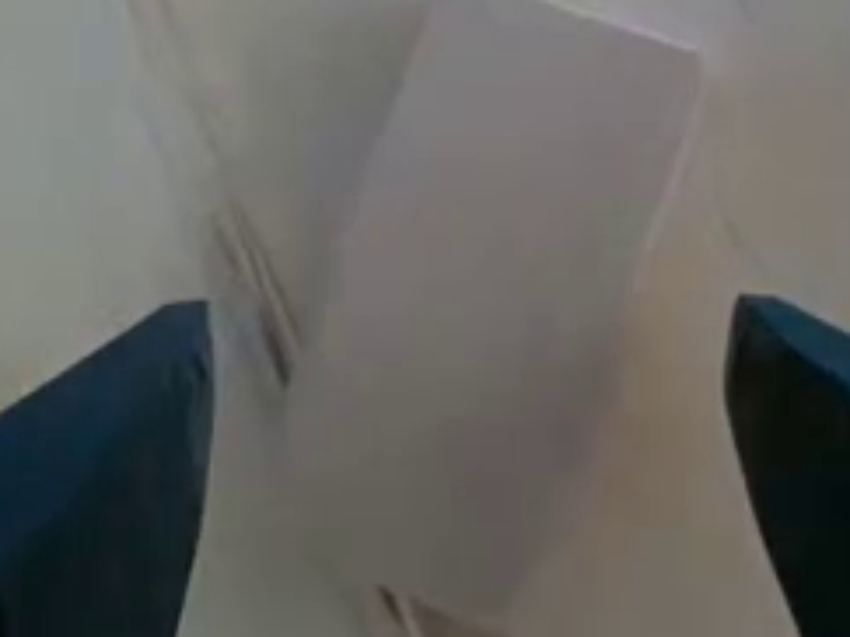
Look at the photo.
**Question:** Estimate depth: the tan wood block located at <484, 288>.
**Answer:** It's about 4.5 in away.

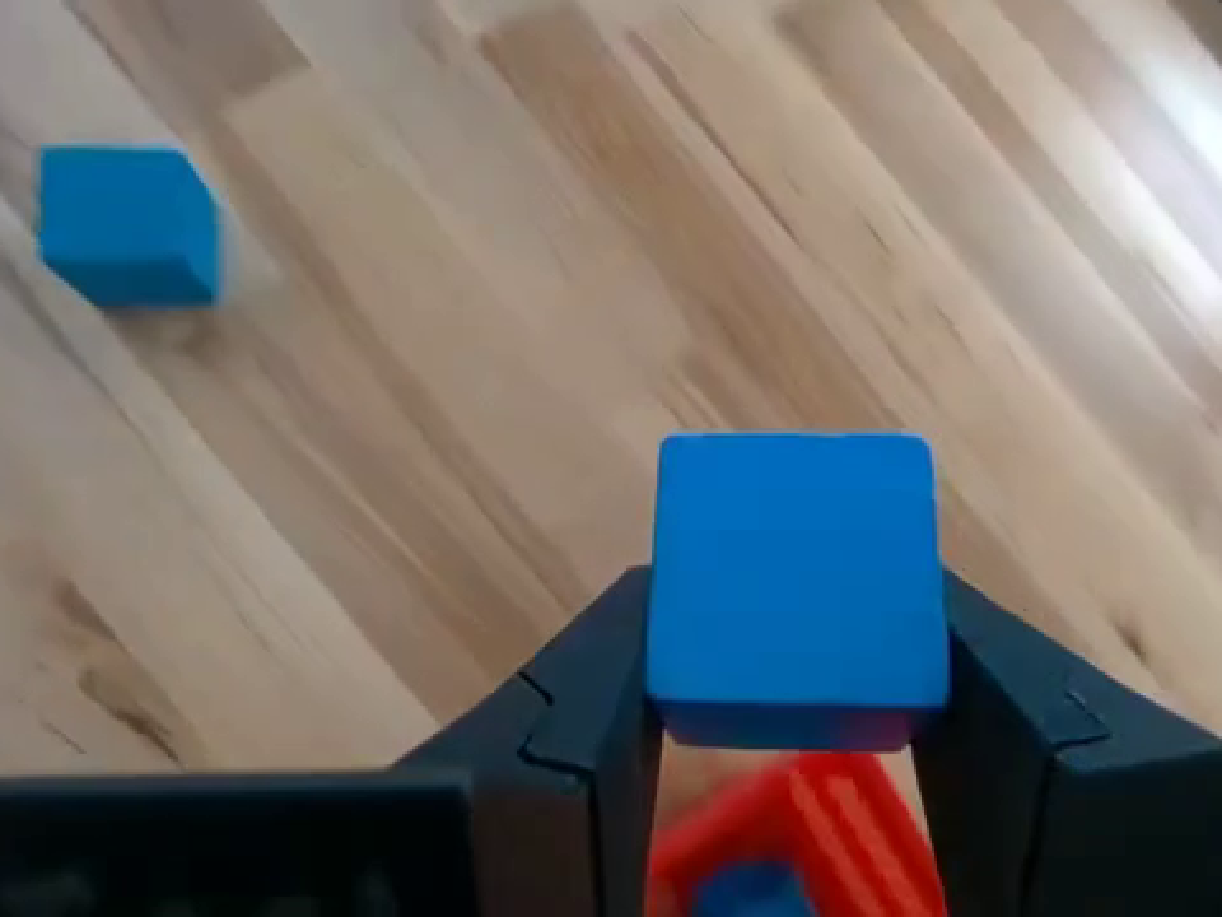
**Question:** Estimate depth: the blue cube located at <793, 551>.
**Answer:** It's about 3.3 in away.

